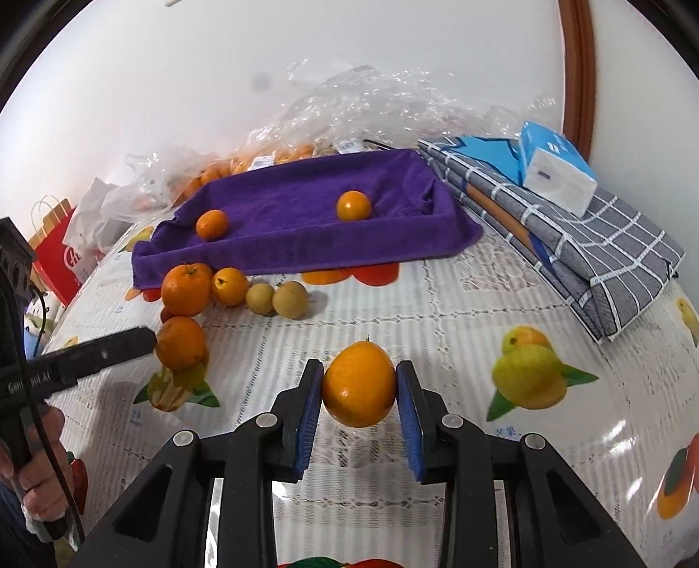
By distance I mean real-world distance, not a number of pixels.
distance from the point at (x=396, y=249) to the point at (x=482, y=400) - 13.4 cm
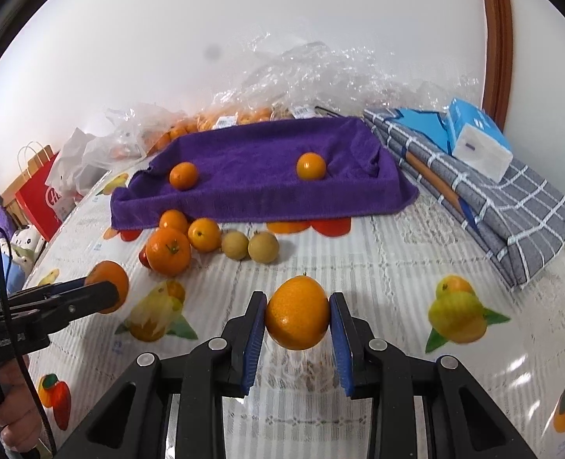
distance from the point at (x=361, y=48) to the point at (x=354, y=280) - 49.8 cm
